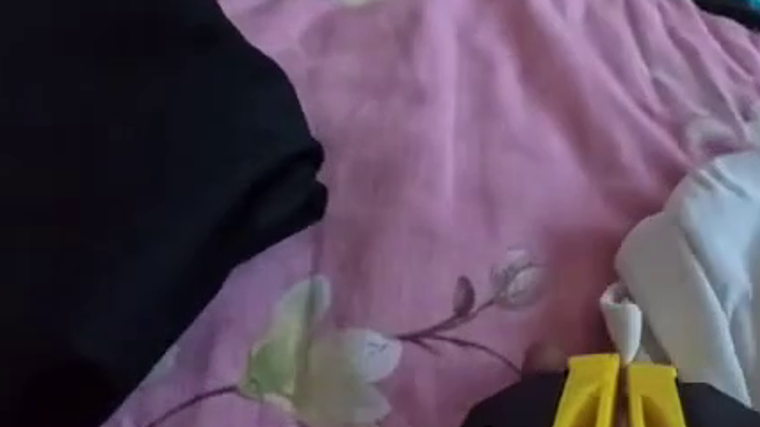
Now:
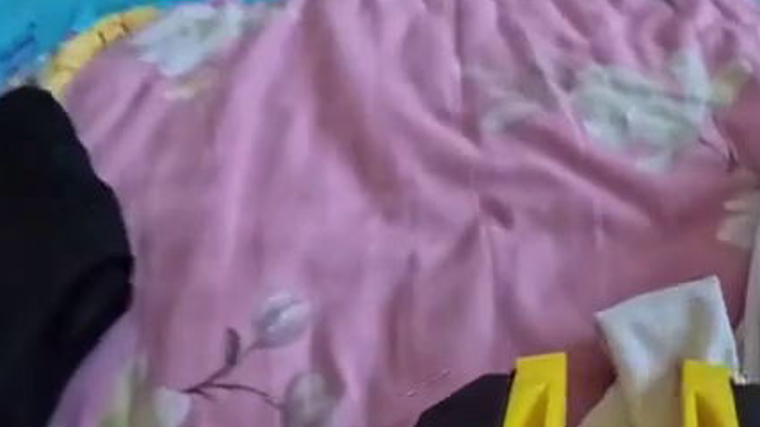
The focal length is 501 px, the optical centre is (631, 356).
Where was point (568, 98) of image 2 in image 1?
[749, 129]
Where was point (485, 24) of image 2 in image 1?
[656, 30]
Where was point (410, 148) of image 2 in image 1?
[630, 137]
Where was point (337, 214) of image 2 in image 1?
[564, 183]
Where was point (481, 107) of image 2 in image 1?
[683, 116]
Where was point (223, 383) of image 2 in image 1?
[451, 336]
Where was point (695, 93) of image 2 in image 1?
out of view
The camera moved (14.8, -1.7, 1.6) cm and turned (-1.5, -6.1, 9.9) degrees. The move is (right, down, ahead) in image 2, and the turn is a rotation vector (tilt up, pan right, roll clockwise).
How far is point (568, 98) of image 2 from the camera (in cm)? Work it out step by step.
In image 1: (749, 129)
Lens distortion: too large to triangulate
Depth ≈ 35.1 cm
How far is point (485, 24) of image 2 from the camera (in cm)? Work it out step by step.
In image 1: (656, 30)
Lens distortion: too large to triangulate
Depth ≈ 38.6 cm
